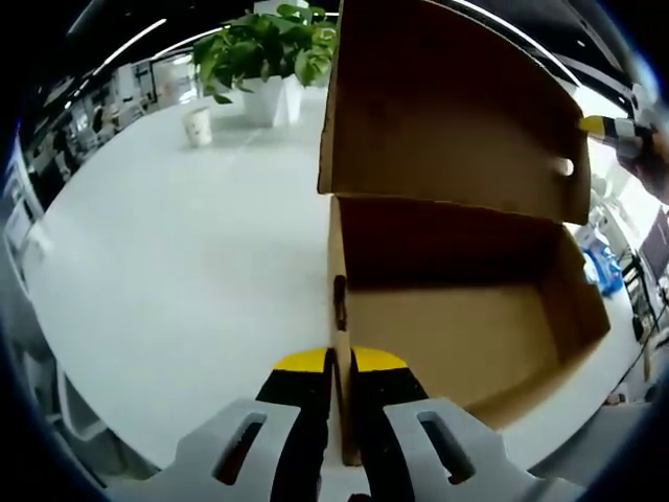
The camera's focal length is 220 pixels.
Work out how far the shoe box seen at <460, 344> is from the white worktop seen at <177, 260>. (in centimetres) approximately 30.7 centimetres
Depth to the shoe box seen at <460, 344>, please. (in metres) approximately 0.166 metres
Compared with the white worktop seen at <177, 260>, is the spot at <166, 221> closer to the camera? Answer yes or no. no
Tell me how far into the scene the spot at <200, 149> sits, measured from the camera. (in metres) approximately 0.376 metres
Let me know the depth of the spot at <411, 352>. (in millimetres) approximately 163 millimetres
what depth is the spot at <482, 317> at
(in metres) approximately 0.183 metres
